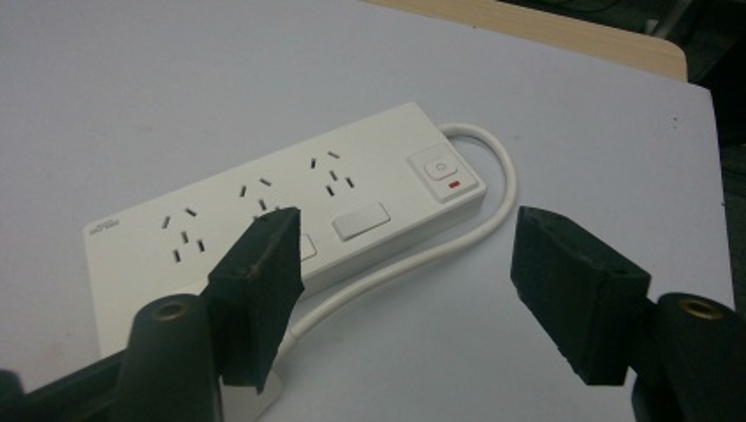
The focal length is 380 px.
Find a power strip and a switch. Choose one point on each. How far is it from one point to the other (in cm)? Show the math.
Power strip: pixel (379, 181), depth ≈ 22.5 cm
Switch: pixel (361, 220), depth ≈ 21.0 cm
Gap across the image ≈ 2.4 cm
Depth gap = 22.5 - 21.0 = 1.5 cm
Straight-line distance = √(gap across the image² + depth gap²) = √(2.4² + 1.5²) = 2.8 cm
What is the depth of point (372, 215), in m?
0.212
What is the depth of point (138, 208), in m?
0.214
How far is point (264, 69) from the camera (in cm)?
31.7
